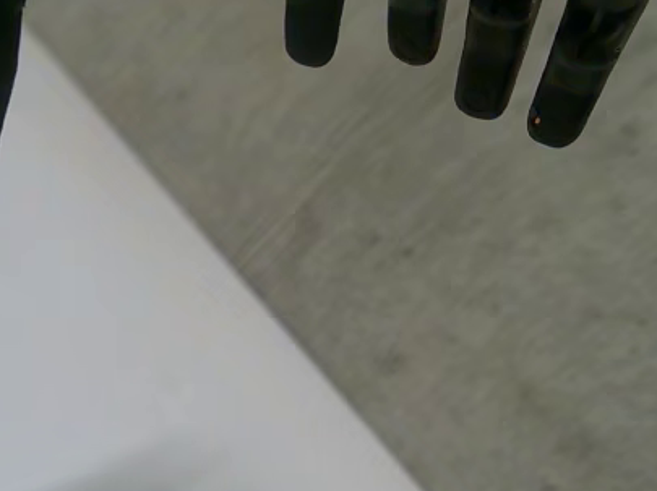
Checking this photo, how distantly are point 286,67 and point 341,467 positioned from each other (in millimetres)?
451

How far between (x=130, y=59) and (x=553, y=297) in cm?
59.7

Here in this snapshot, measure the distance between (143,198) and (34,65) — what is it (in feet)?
0.83

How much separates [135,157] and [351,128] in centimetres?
29.2

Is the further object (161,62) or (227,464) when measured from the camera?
(161,62)

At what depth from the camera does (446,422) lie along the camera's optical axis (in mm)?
685

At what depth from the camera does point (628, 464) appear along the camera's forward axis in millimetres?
621

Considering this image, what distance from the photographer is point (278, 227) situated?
75.8 centimetres

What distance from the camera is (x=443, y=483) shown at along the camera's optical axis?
0.69 meters

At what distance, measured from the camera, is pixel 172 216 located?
0.77 metres

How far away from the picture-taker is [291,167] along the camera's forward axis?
75.3 centimetres

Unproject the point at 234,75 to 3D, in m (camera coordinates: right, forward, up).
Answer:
(-0.114, 0.780, 0.205)

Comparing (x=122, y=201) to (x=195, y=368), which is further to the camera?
(x=122, y=201)

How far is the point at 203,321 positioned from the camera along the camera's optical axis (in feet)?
2.04

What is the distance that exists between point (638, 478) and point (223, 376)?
411mm

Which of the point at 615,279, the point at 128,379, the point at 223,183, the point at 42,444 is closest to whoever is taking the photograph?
the point at 42,444

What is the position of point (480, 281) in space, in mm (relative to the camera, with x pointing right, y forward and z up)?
(157, 673, -38)

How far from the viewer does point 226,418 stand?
1.712ft

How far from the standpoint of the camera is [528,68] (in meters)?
0.66

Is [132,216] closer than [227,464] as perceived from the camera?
No

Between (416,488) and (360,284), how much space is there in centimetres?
23.1

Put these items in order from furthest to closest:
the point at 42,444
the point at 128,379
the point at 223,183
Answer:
the point at 223,183, the point at 128,379, the point at 42,444

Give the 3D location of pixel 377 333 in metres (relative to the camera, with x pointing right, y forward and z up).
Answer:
(0.053, 0.714, -0.098)
